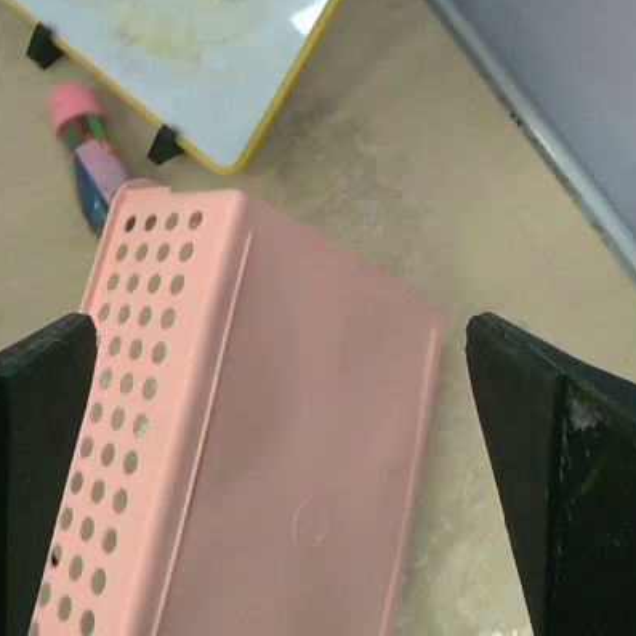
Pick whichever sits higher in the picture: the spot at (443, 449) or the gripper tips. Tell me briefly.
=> The gripper tips are higher in the picture.
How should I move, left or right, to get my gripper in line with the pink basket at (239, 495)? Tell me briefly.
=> My answer: left.
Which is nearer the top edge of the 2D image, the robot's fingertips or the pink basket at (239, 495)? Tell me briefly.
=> The robot's fingertips are nearer the top of the 2D image than the pink basket at (239, 495).
